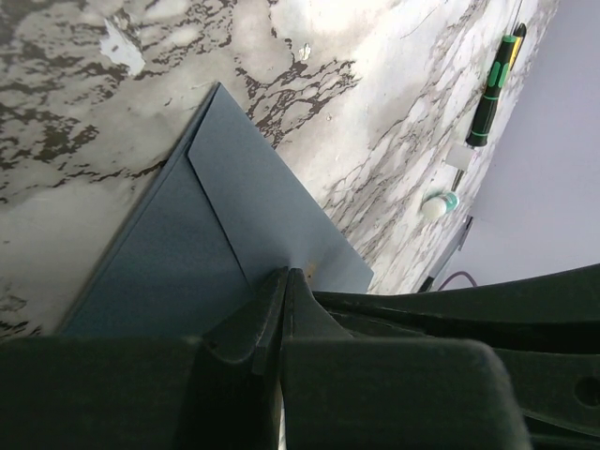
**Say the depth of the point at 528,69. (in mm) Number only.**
540

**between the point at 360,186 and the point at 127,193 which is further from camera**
point at 360,186

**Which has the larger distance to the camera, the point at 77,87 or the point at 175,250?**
point at 175,250

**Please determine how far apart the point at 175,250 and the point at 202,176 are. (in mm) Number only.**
21

